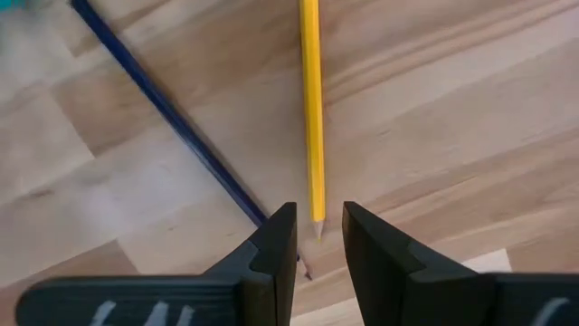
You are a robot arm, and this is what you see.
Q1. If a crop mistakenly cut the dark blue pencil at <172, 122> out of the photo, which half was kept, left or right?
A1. right

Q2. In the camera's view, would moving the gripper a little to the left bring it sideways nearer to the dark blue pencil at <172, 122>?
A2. yes

